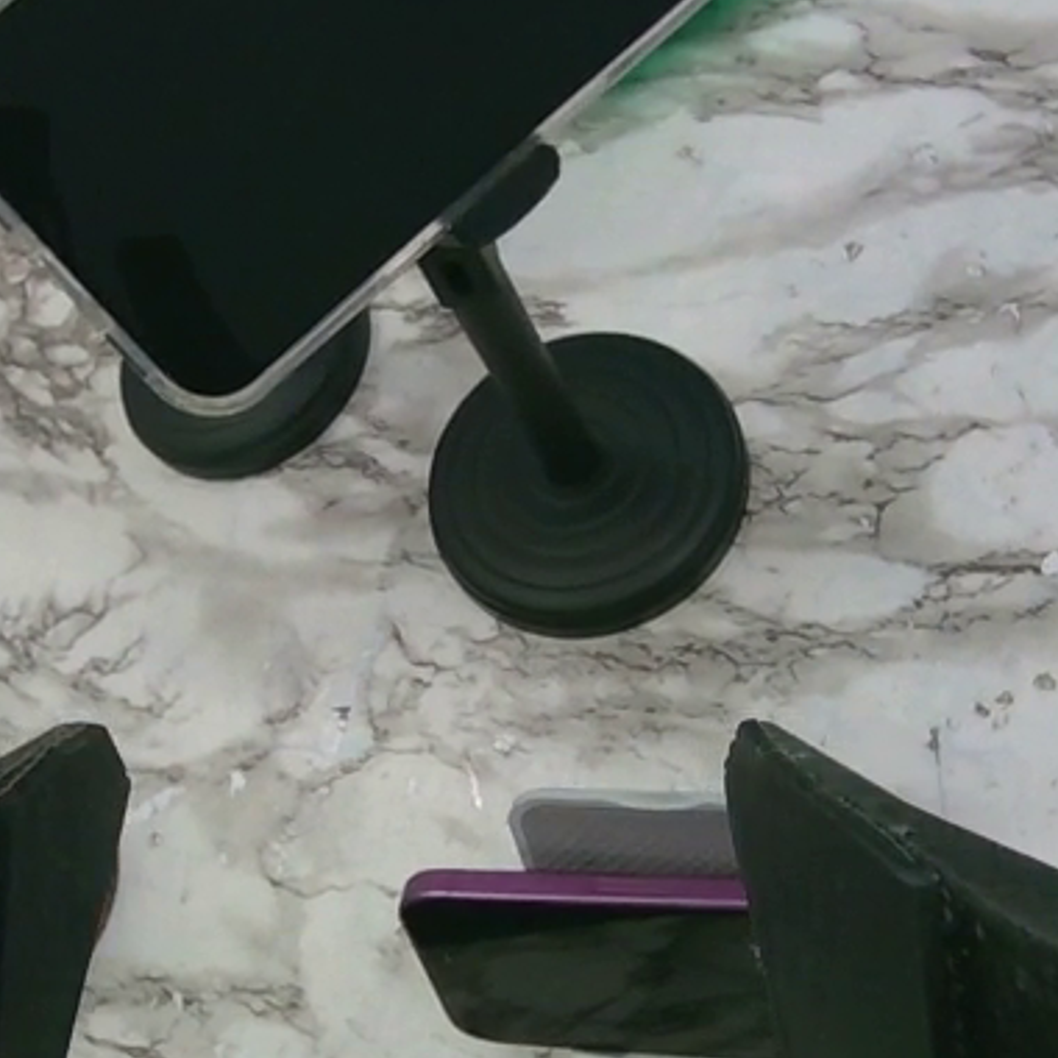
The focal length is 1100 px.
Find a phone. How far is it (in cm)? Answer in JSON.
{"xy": [622, 964], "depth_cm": 24.3}
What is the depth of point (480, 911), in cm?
23.8
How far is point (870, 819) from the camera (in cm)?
10.4
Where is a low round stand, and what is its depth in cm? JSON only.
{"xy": [591, 474], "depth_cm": 36.8}
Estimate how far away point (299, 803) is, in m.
0.384
